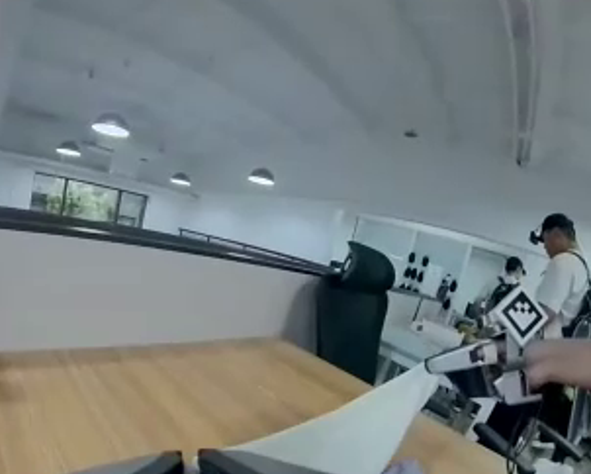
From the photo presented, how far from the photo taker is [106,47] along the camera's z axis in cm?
326.4

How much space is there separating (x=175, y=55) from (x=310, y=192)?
145.41 inches

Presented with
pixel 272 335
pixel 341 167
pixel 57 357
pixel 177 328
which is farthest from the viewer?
pixel 341 167

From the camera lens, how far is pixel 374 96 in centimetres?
447.8

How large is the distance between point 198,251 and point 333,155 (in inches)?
227.17

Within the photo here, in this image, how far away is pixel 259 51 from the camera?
3.75 meters

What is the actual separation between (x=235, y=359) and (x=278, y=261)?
1.217 ft

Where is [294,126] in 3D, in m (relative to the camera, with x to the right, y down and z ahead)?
(0.042, -2.005, 5.619)

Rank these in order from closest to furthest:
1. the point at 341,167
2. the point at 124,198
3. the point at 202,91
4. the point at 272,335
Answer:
the point at 272,335, the point at 202,91, the point at 124,198, the point at 341,167

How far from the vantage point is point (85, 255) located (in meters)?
0.45

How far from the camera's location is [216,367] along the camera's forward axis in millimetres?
601

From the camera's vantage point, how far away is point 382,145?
561.6 cm

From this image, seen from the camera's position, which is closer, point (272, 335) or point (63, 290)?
point (63, 290)

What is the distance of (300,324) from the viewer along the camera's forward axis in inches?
44.41

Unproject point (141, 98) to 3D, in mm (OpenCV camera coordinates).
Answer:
(-2411, -2509, 4589)

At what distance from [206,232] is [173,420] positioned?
617.7 centimetres

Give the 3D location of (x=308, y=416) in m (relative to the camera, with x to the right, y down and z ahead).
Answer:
(0.044, 0.342, 0.529)

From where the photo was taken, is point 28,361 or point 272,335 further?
point 272,335

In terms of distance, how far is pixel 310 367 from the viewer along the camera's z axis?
0.81m

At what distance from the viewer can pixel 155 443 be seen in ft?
0.96

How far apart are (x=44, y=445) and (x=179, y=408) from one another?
0.743 ft

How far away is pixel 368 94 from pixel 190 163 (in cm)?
369.5

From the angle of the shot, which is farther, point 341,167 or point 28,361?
point 341,167
